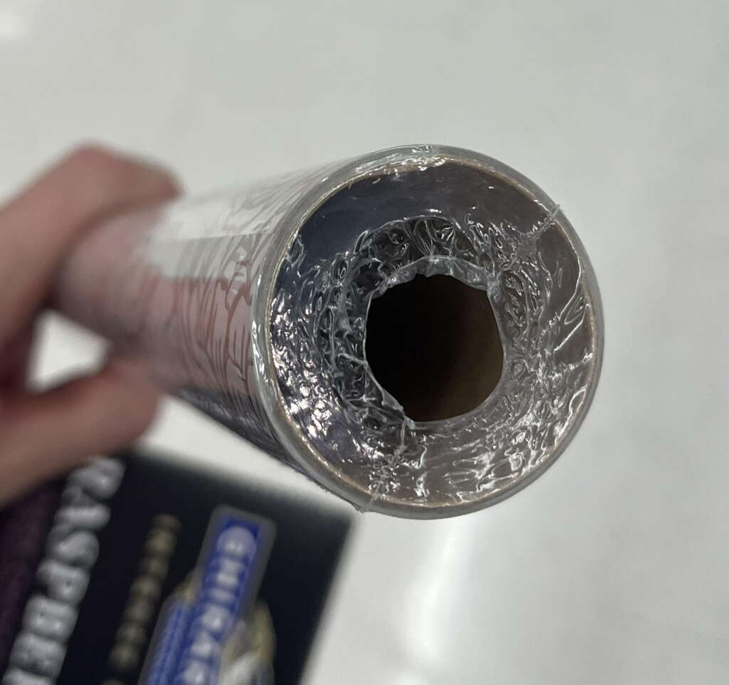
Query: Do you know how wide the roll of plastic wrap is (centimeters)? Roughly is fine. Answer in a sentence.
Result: The real-world width of the roll of plastic wrap is close to 6 centimeters.
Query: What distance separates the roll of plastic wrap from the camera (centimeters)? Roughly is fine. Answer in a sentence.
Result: From the lens, the roll of plastic wrap is about 18 centimeters away.
